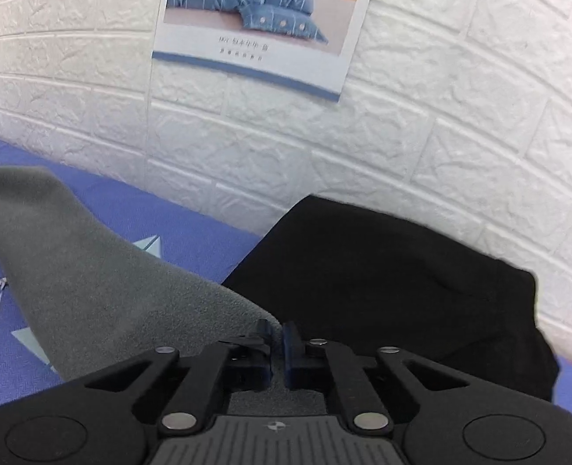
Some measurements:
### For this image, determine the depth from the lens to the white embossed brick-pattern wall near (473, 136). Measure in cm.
22.1 cm, roughly.

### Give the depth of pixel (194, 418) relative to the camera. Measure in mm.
Somewhere near 55 mm.

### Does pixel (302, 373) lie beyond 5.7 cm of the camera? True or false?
True.

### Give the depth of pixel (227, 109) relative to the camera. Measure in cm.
28.0 cm or so.

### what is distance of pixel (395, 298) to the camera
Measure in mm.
203 mm, roughly.

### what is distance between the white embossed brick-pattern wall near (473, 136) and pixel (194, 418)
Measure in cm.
26.1 cm or so.

